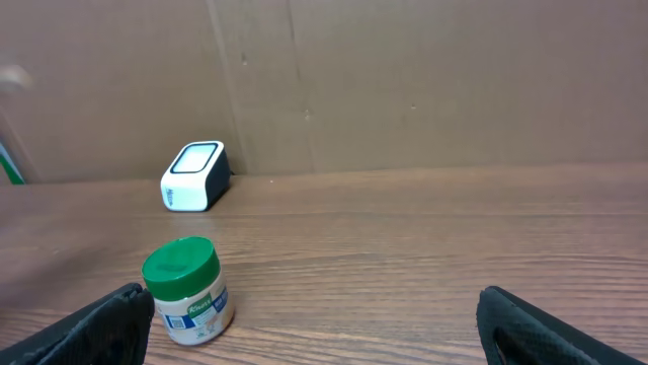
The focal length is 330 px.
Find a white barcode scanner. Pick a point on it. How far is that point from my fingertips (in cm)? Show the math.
Where the fingertips would meet: at (320, 302), depth ≈ 9.5 cm
White barcode scanner: at (194, 184), depth ≈ 55.5 cm
Ahead = object depth − fingertip depth = 55.5 − 9.5 = 46.0 cm
Right of the fingertips ≈ -21.3 cm
Down from the fingertips ≈ -3.0 cm
Total distance = √(ahead² + right² + down²) = √(46.0² + (-21.3)² + (-3.0)²) = 50.8 cm
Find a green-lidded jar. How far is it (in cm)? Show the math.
Location: (180, 268)
Opposite edges: (170, 242), (210, 338)
Size in pixels = √((210 − 170)² + (338 − 242)²) = 104 px
Real size ≈ 10.0 cm
Distance from the camera = focal length × real size / size in pixels = 330 × 10.0 / 104 = 31.7 cm
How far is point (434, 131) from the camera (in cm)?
58.4
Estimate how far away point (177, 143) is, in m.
0.716
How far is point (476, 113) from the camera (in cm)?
55.5
